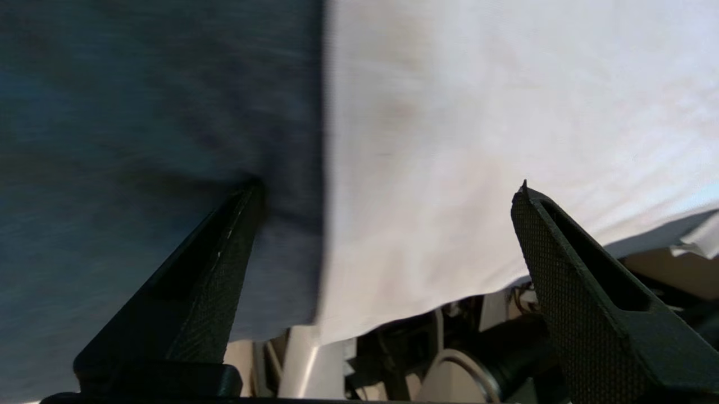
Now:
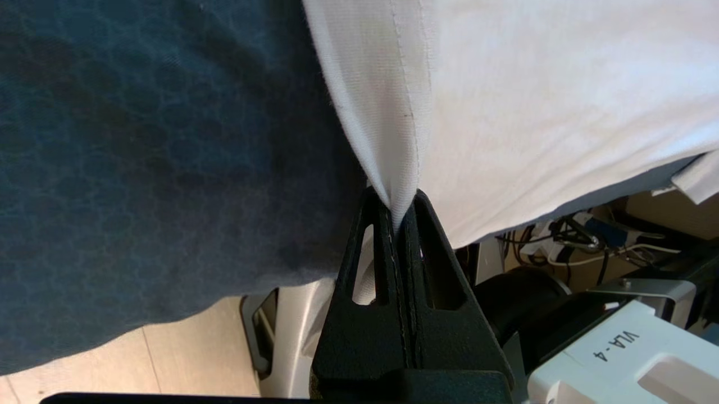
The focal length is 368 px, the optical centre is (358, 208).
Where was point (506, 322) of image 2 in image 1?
[517, 368]
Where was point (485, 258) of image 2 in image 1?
[491, 303]
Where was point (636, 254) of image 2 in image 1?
hidden
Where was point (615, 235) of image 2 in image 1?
hidden
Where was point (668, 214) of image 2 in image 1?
[668, 271]
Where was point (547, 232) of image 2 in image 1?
hidden
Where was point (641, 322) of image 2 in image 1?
hidden
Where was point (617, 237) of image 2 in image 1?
hidden
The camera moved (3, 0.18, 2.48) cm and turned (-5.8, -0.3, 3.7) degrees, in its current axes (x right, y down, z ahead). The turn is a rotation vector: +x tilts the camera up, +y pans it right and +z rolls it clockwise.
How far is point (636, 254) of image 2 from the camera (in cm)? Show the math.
Same point in image 1: hidden, so can't triangulate
Depth ≈ 115.6 cm
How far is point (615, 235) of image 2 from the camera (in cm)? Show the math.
Same point in image 1: hidden, so can't triangulate
Depth ≈ 125.1 cm
